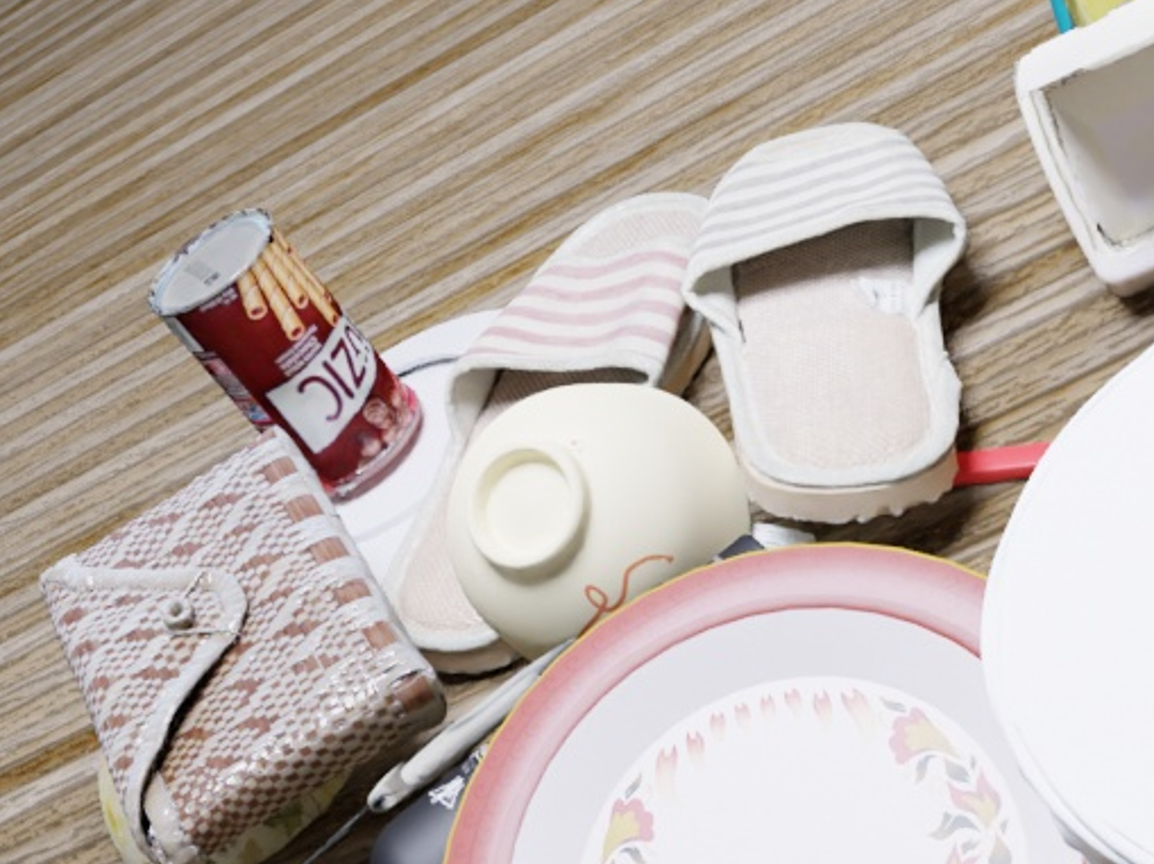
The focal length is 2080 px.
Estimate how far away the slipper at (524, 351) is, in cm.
90.1
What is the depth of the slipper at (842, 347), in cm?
83.4
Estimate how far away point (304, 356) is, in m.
0.93
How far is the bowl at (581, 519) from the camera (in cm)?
77.7
